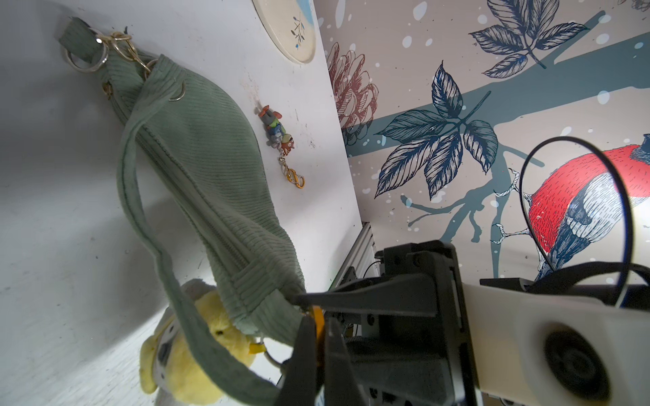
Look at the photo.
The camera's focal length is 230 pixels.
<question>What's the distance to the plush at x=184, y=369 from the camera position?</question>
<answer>124 mm.</answer>
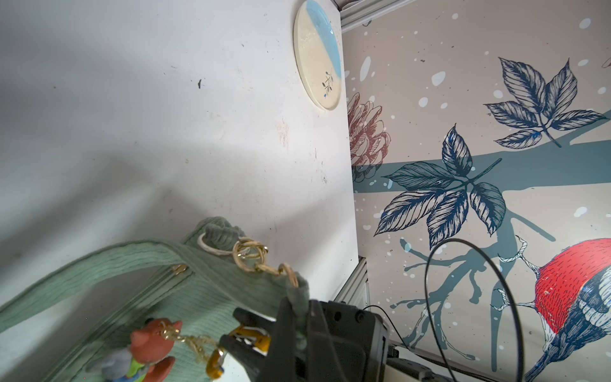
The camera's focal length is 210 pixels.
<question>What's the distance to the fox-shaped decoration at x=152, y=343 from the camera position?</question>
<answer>153 mm.</answer>
